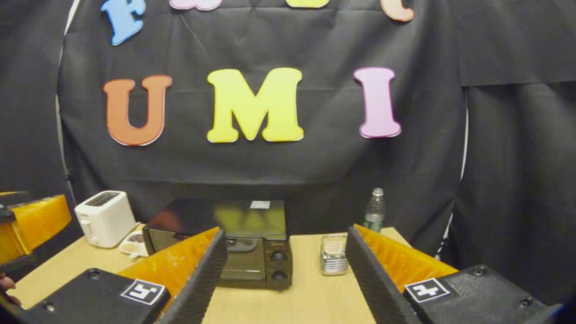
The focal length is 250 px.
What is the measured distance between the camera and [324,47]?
2.669 ft

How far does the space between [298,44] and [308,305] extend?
0.945 m

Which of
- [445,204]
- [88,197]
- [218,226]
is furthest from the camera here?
[445,204]

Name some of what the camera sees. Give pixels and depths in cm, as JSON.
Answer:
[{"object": "oven", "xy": [243, 258], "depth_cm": 49.9}, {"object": "metal holder", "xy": [334, 255], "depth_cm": 58.5}, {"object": "plastic bottle", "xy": [375, 209], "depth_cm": 68.5}]

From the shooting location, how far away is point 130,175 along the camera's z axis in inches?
32.05

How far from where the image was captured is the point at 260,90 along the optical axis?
83.2cm

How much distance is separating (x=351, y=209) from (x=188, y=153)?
0.671m

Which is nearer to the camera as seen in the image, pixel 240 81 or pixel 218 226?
pixel 218 226

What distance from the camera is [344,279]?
0.566 metres

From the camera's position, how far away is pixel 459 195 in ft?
2.847

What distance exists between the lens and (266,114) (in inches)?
33.47

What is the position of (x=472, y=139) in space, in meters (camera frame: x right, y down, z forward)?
(0.775, -0.081, 0.791)

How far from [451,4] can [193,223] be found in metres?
1.468

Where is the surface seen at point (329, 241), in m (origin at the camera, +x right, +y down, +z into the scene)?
(0.116, 0.252, 0.631)

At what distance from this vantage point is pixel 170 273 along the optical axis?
9.2cm

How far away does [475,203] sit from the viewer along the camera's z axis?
0.762 meters

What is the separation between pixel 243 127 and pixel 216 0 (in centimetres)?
61.0

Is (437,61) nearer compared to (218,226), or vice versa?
(218,226)
